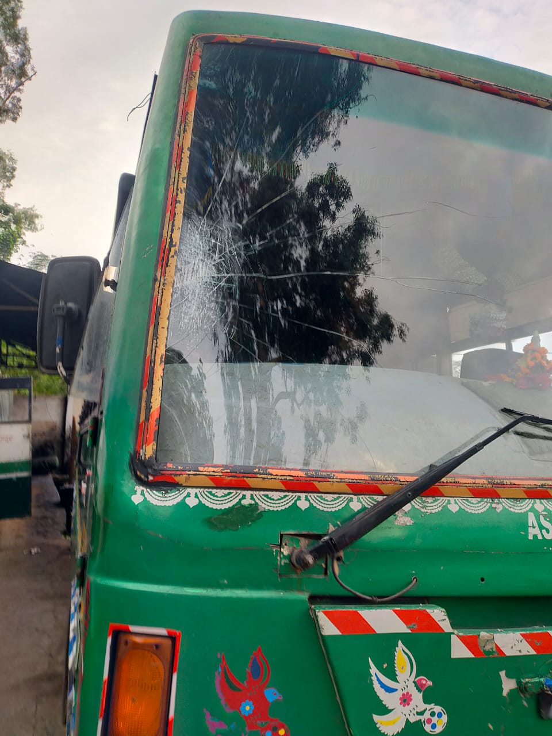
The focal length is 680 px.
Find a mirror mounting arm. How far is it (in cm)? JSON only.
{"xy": [61, 318], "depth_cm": 176.6}
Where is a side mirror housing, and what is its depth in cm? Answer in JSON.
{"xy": [65, 311], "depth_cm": 174.9}
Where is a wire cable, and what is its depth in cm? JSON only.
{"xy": [370, 597], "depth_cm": 121.4}
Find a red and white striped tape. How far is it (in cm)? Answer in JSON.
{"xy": [384, 621], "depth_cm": 121.0}
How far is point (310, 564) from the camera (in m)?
1.189
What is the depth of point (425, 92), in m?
1.671
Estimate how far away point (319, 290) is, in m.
1.517
